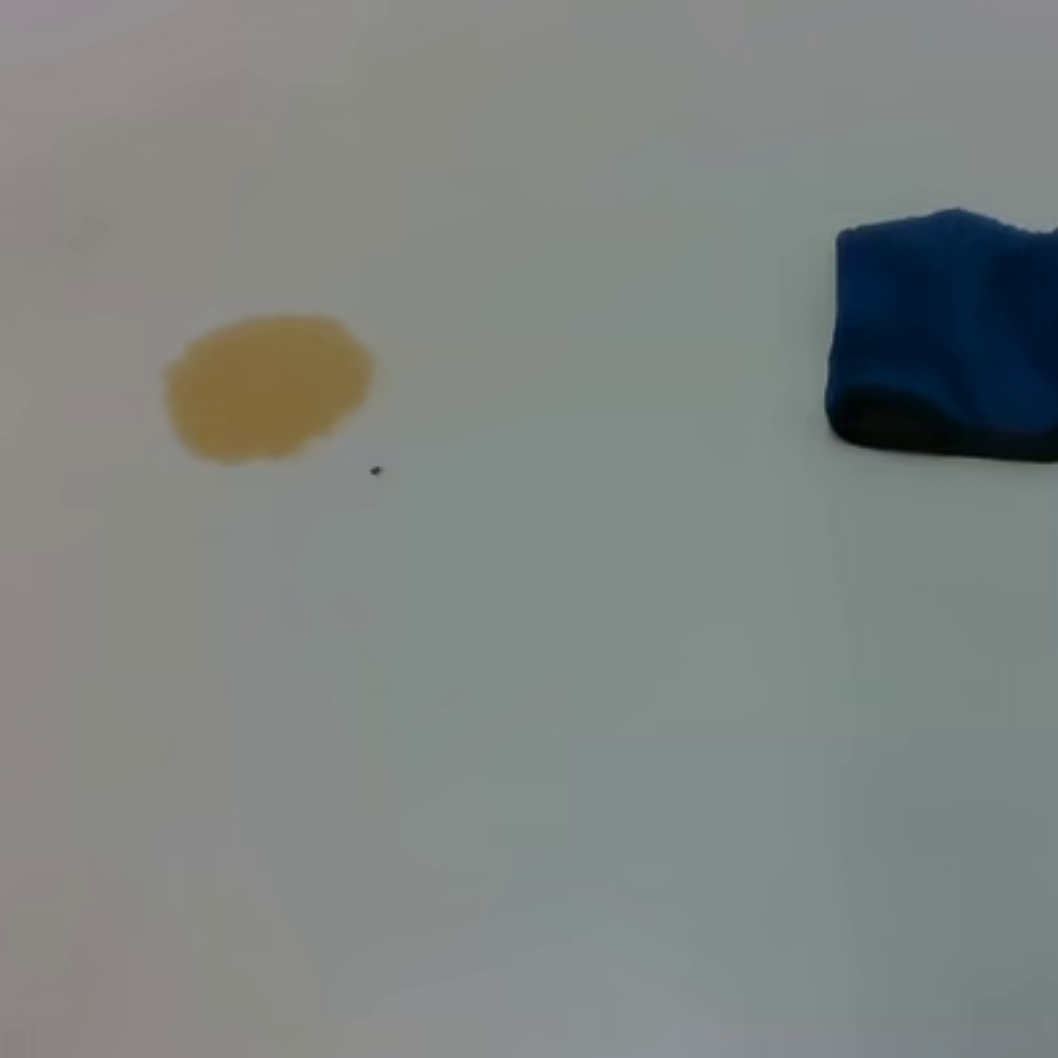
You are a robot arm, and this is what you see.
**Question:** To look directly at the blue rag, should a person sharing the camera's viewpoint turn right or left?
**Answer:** right

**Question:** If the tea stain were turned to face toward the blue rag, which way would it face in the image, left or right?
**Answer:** right

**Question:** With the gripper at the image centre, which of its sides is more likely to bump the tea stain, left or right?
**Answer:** left

